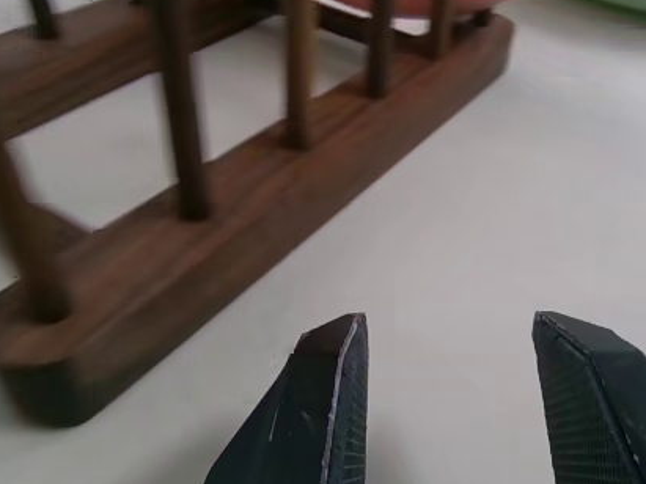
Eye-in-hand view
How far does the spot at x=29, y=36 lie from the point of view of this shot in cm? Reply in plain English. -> Its depth is about 21.7 centimetres.
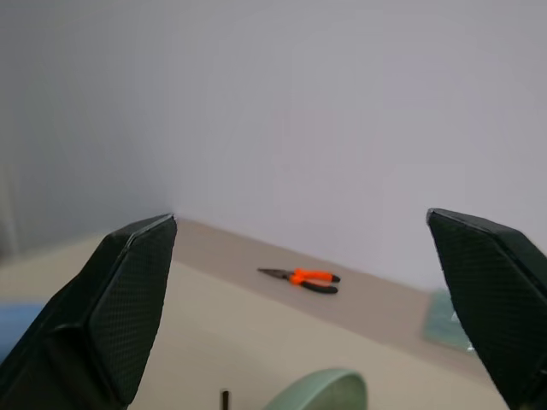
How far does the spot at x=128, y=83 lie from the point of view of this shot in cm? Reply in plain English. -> Its depth is about 86.7 centimetres.
